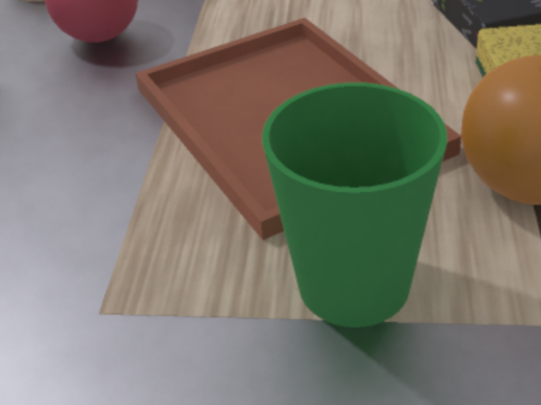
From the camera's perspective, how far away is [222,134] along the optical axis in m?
0.501

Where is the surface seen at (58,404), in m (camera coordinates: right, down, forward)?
(-0.092, 0.088, 0.365)

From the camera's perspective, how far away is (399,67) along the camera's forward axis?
553 millimetres

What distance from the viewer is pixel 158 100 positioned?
1.691 feet

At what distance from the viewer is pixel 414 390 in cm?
35.7

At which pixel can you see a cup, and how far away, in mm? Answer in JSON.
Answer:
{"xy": [355, 226], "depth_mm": 331}

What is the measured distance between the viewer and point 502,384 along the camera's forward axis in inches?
14.04

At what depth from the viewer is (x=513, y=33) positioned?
1.728 ft

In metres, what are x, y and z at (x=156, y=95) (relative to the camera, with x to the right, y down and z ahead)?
(-0.073, -0.069, 0.521)

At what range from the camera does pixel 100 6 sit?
562 mm

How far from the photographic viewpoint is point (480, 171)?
1.388 ft
